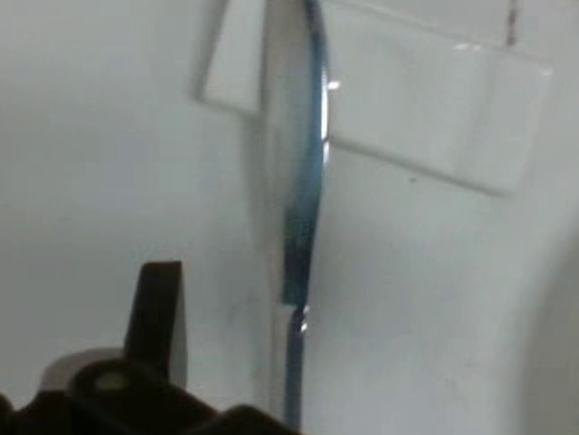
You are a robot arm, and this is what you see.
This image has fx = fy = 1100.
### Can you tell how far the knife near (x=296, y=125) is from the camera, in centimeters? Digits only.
34.7

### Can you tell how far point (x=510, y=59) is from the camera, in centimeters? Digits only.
33.2

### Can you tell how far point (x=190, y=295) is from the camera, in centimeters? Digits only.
36.0

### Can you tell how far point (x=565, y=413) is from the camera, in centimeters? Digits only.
34.7

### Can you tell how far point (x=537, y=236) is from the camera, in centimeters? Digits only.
34.9

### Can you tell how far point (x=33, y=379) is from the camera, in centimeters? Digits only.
36.5

